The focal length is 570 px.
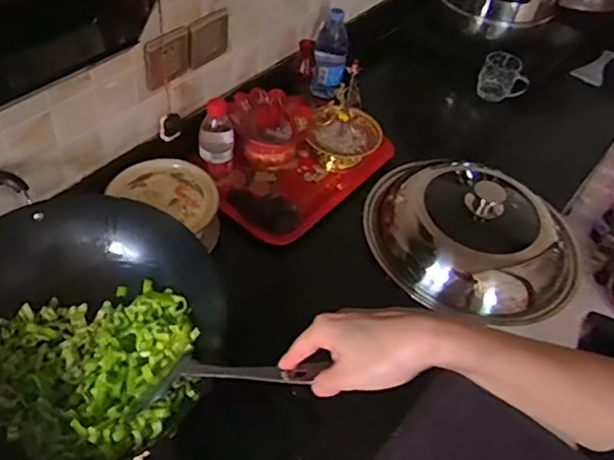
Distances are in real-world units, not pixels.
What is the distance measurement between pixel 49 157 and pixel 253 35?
46.1 cm

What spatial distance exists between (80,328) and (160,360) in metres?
0.132

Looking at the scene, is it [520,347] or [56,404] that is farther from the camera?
[56,404]

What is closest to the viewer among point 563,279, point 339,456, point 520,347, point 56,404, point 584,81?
point 520,347

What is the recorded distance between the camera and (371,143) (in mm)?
1120

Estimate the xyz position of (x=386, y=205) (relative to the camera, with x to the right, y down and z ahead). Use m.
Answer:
(0.144, -0.047, 1.084)

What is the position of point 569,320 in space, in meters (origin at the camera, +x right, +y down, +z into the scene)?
(0.745, 0.254, 1.774)

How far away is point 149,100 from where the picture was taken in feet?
3.012

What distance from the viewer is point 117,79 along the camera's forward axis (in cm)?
84.0

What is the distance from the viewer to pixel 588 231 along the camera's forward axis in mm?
2378

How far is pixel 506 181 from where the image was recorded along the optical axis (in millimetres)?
1095

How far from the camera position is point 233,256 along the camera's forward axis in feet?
3.269

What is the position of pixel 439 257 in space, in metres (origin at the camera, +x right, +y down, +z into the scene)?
(0.215, 0.043, 0.987)

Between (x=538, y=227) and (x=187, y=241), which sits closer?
(x=187, y=241)

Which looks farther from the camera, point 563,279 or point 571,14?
point 571,14

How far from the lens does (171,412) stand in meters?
0.653

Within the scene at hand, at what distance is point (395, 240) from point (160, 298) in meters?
0.448

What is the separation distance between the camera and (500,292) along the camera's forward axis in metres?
1.008

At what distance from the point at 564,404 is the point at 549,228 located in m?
0.686

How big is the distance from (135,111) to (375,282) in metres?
0.490

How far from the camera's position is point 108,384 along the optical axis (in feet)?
2.222

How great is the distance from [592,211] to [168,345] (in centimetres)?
212.8

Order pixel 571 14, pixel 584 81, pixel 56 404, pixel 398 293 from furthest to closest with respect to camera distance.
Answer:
pixel 571 14 > pixel 584 81 > pixel 398 293 > pixel 56 404
